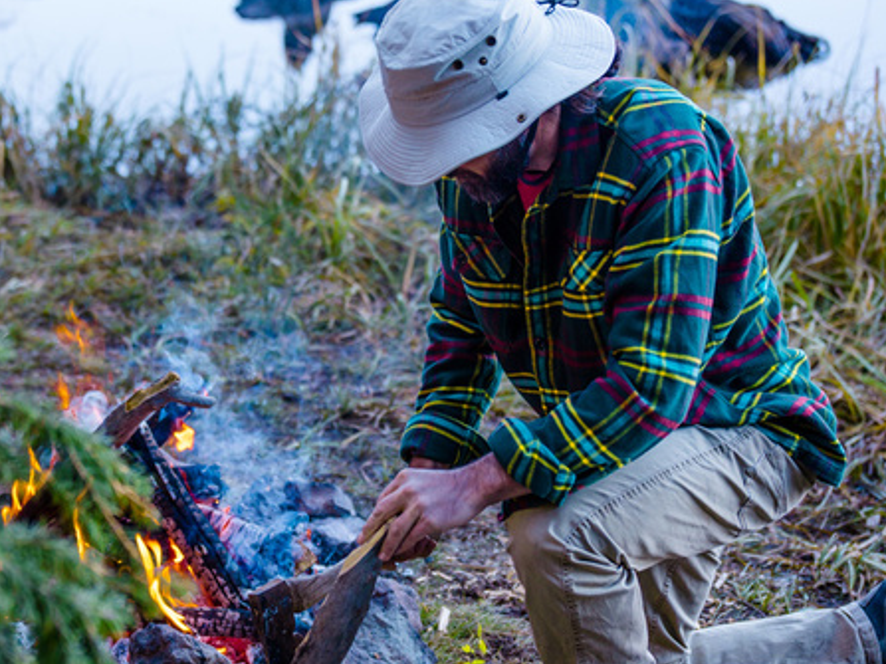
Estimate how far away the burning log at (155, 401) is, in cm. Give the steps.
Endpoints: (102, 436), (200, 392)
Actual size ≈ 30.3 cm
Apparent size = √((200 - 102)² + (436 - 392)²) = 107 px
Focal length ≈ 1030 px
Depth = focal length × actual size / apparent size = 1030 × 30.3 / 107 = 291.7 cm
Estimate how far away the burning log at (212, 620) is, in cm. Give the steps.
Endpoints: (183, 619), (252, 623)
Actual size ≈ 20.1 cm
Apparent size = √((252 - 183)² + (623 - 619)²) = 69 px
Depth = focal length × actual size / apparent size = 1030 × 20.1 / 69 = 300.0 cm
